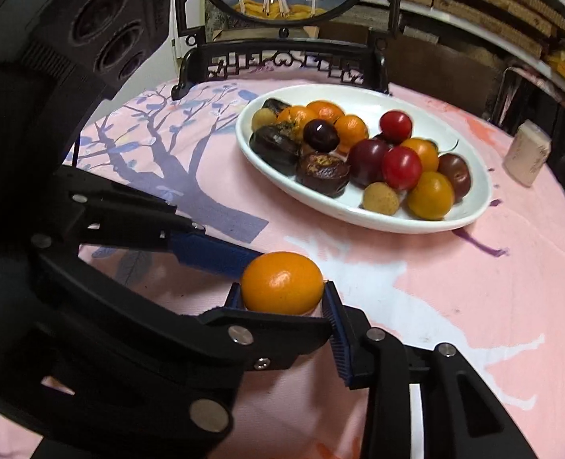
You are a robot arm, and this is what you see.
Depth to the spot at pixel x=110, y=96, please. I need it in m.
Approximately 0.069 metres.
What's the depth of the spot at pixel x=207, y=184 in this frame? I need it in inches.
Approximately 7.7 inches.
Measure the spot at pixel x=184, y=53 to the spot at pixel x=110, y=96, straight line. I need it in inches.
Approximately 56.6 inches.
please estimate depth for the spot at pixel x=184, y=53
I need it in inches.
Approximately 40.9 inches.
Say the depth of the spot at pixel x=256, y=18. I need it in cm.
Approximately 30.5 centimetres.
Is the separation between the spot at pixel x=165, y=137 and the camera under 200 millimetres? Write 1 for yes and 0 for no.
0
